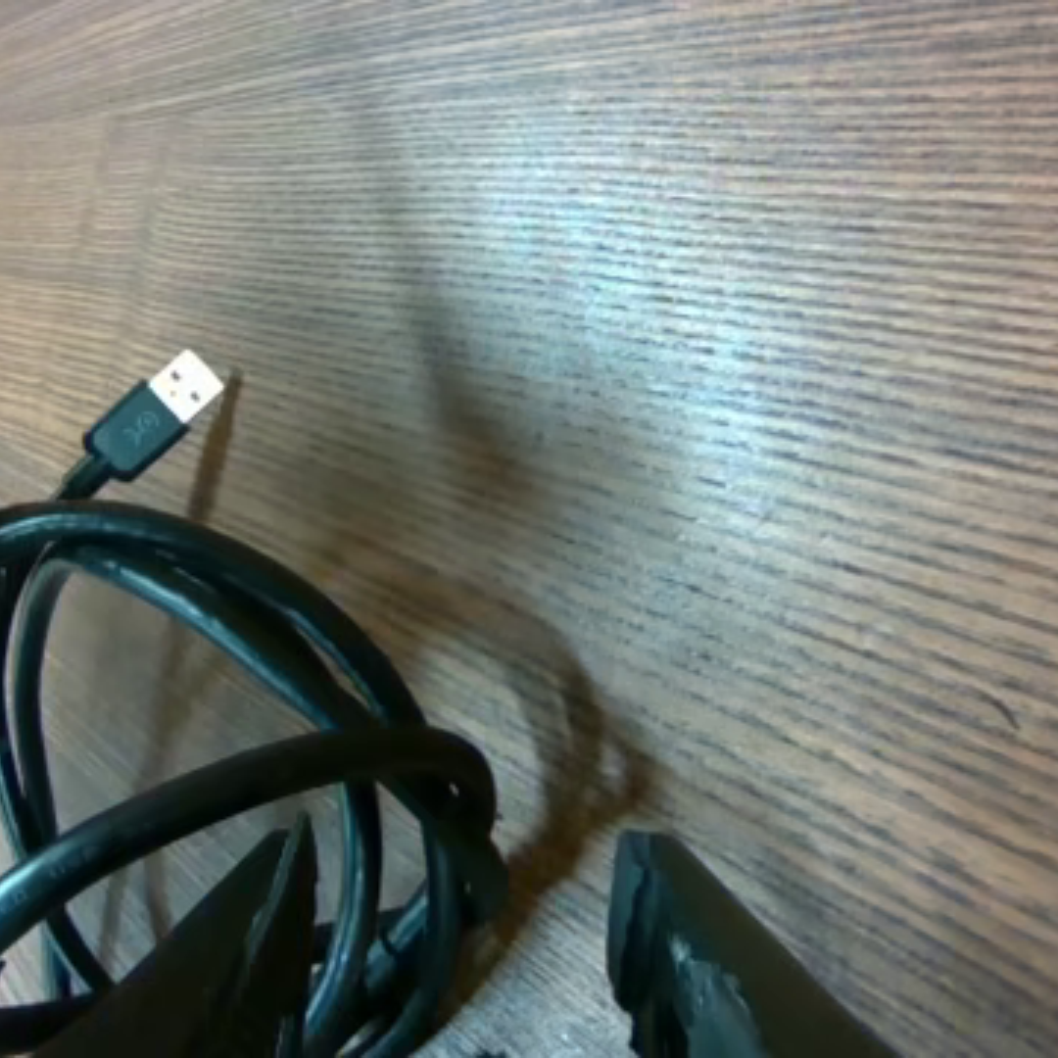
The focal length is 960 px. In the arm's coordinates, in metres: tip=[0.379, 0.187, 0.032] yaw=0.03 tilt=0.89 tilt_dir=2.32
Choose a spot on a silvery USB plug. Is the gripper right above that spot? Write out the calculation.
Silvery USB plug: at (177, 389)
Spot straight below the gripper: (681, 835)
Error right in the image ≈ -0.120 m
Error up in the image ≈ 0.089 m
Image right, in the arm's axes = (cos(yaw), sin(yaw)) = (cos(0.03), sin(0.03)) = (1.000, 0.030)
Image up, in the arm's axes = (-sin(yaw), cos(yaw)) = (-0.030, 1.000)
Move = error right × image right + error up × image up = -0.120 × (1.000, 0.030) + 0.089 × (-0.030, 1.000) = (-0.123, 0.085) m
Target = tip + move = (0.379, 0.187) + (-0.123, 0.085) = (0.256, 0.272) m
Distance to move = √((-0.123)² + 0.085²) = 0.150 m
Lined up (within 0.02 m)? 0.150 ≥ 0.02, so no
